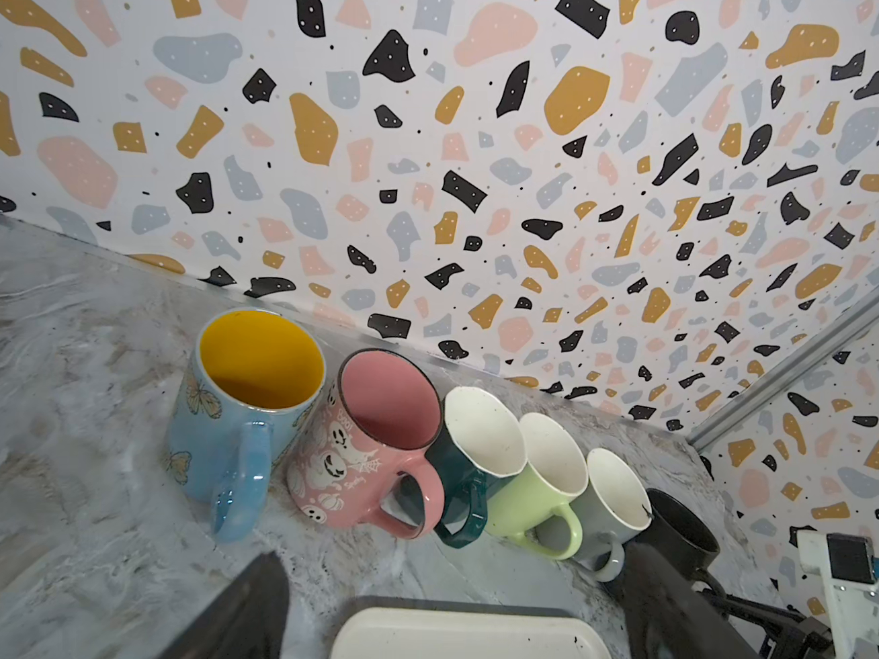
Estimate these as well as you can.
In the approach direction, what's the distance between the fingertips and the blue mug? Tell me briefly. 16.0 cm in the pointing direction.
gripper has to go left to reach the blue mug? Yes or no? yes
